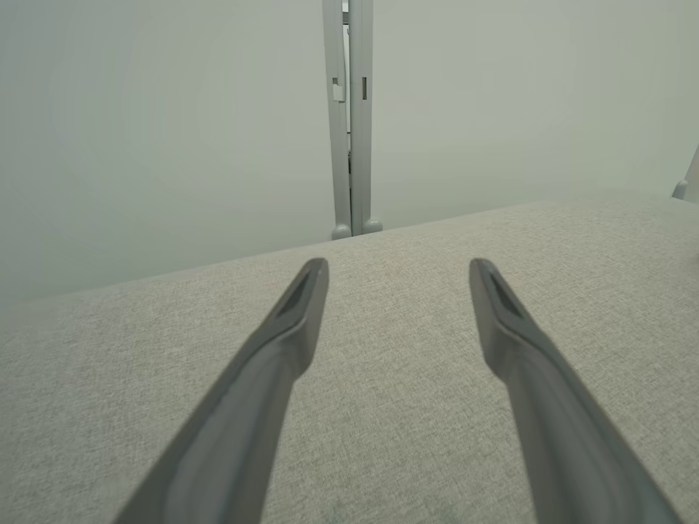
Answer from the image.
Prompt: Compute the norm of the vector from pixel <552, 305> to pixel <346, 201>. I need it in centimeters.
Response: approximately 47.5cm

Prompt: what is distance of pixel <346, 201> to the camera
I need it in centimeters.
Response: approximately 68.2cm

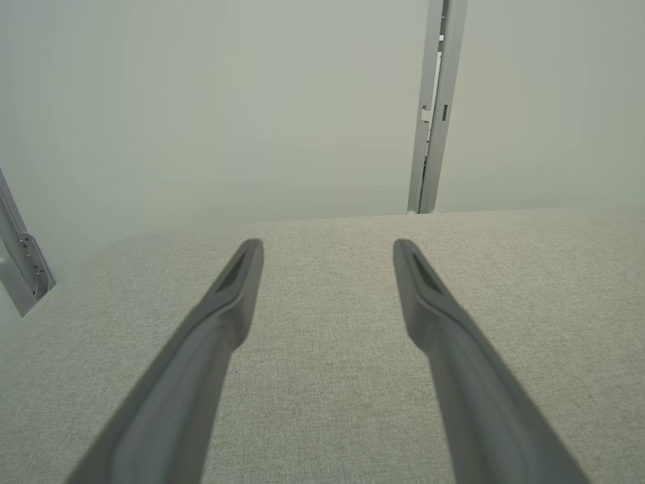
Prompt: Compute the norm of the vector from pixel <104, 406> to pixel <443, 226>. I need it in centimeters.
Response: approximately 45.3cm

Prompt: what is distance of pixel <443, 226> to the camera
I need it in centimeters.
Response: approximately 49.3cm

